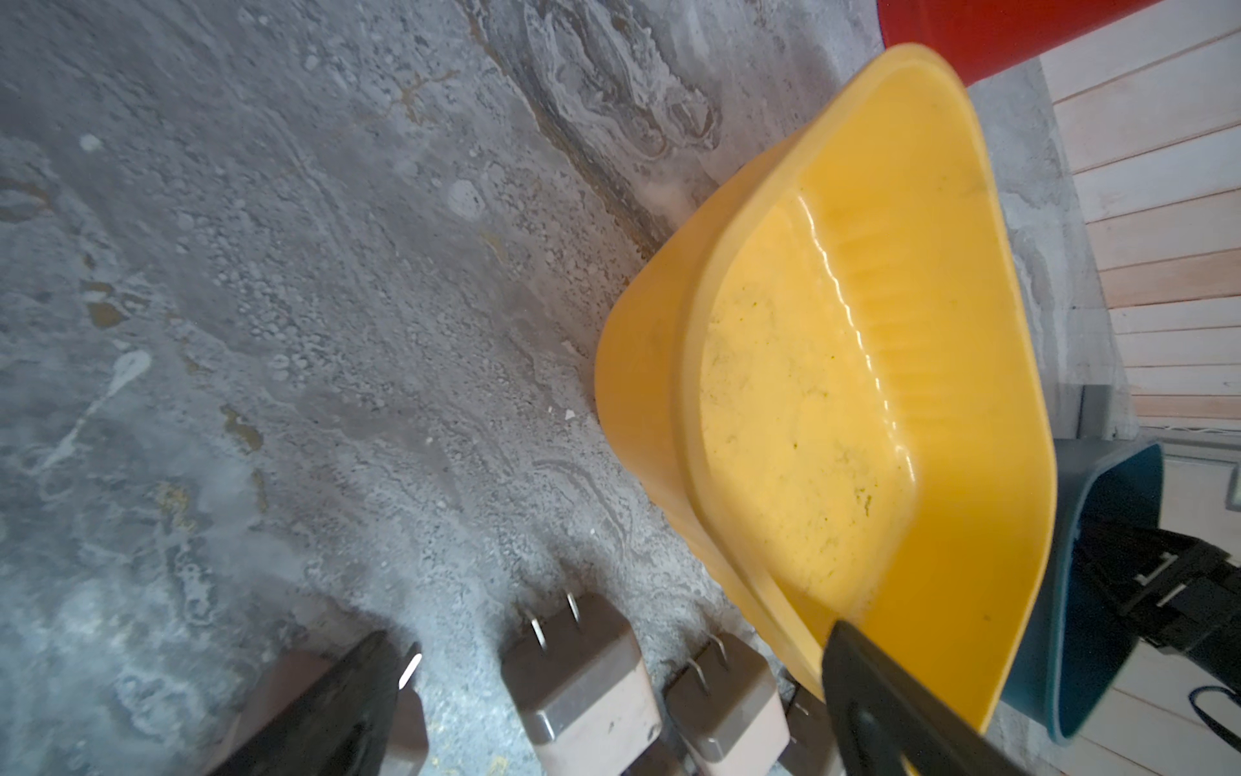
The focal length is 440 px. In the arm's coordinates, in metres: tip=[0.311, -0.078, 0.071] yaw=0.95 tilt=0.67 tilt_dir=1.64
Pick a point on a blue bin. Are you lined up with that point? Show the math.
Blue bin: pixel (1075, 650)
Spot straight below the gripper: (519, 551)
Error right in the picture ≈ 0.408 m
Error up in the picture ≈ -0.140 m
Picture right, in the arm's axes = (cos(yaw), sin(yaw)) = (cos(0.95), sin(0.95)) = (0.582, 0.813)
Picture up, in the arm's axes = (-sin(yaw), cos(yaw)) = (-0.813, 0.582)
Move = error right · picture right + error up · picture up = 0.408 · (0.582, 0.813) + (-0.140) · (-0.813, 0.582) = (0.351, 0.250) m
Target = tip + move = (0.311, -0.078) + (0.351, 0.250) = (0.662, 0.172) m
Length of the move = √(0.351² + 0.250²) = 0.431 m
Lined up (within 0.02 m)? 0.431 ≥ 0.02, so no
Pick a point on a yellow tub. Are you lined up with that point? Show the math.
Yellow tub: pixel (821, 397)
Spot straight below the gripper: (519, 551)
Error right in the picture ≈ 0.151 m
Error up in the picture ≈ 0.043 m
Picture right, in the arm's axes = (cos(yaw), sin(yaw)) = (cos(0.95), sin(0.95)) = (0.582, 0.813)
Picture up, in the arm's axes = (-sin(yaw), cos(yaw)) = (-0.813, 0.582)
Move = error right · picture right + error up · picture up = 0.151 · (0.582, 0.813) + 0.043 · (-0.813, 0.582) = (0.053, 0.148) m
Target = tip + move = (0.311, -0.078) + (0.053, 0.148) = (0.364, 0.070) m
Length of the move = √(0.053² + 0.148²) = 0.157 m
Lined up (within 0.02 m)? 0.157 ≥ 0.02, so no
